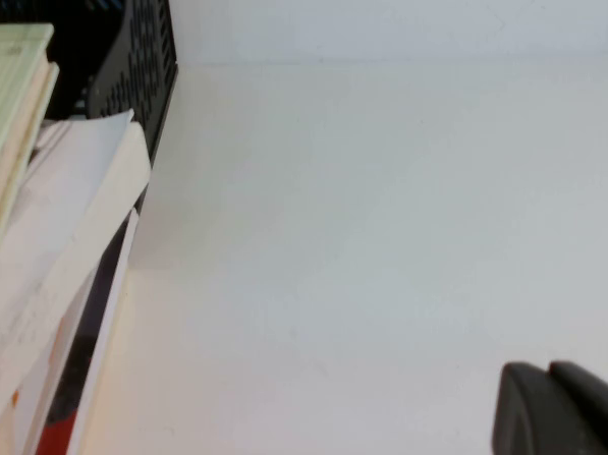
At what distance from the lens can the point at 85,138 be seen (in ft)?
0.731

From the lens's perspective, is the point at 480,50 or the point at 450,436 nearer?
the point at 450,436

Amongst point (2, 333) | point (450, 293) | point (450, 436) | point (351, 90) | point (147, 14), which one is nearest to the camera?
point (2, 333)

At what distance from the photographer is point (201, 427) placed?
27.6 cm

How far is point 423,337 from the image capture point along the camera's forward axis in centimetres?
31.8

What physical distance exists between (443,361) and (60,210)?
197mm

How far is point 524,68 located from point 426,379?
14.00 inches

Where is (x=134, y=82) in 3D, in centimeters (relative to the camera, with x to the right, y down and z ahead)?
(-10.8, -9.2, 39.7)

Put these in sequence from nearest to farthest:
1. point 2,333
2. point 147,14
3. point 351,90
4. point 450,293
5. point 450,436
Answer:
point 2,333, point 450,436, point 450,293, point 147,14, point 351,90

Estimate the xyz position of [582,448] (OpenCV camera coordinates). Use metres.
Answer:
(0.038, 0.030, 0.085)

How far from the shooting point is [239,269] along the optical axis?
1.161 ft

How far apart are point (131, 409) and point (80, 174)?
0.126 m

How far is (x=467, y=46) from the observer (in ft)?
1.823

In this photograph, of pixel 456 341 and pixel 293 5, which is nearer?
pixel 456 341

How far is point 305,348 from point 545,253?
6.27 inches

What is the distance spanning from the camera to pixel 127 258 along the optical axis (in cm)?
35.6

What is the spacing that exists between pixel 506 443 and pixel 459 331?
0.216 metres

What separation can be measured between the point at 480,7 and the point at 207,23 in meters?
0.232

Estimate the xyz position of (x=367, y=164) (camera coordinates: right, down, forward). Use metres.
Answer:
(0.045, -0.045, 0.437)

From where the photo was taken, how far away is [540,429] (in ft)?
0.297

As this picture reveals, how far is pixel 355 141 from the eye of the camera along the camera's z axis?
18.11 inches

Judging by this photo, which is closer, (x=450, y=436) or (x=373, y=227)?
(x=450, y=436)

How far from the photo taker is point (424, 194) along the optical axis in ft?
1.349
